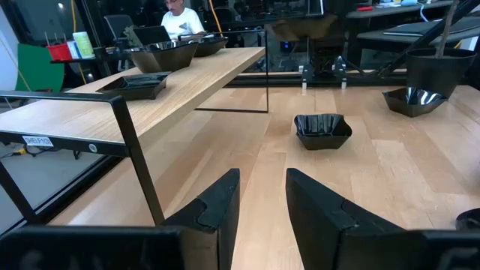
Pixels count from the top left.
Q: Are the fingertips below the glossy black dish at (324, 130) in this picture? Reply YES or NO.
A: YES.
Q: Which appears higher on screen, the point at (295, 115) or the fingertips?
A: The point at (295, 115).
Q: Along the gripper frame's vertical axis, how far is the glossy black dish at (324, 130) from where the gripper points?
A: Down 7.7cm.
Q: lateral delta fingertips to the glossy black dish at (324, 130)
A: Right 13.0cm.
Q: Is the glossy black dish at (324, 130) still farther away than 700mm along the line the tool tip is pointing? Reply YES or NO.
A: NO.
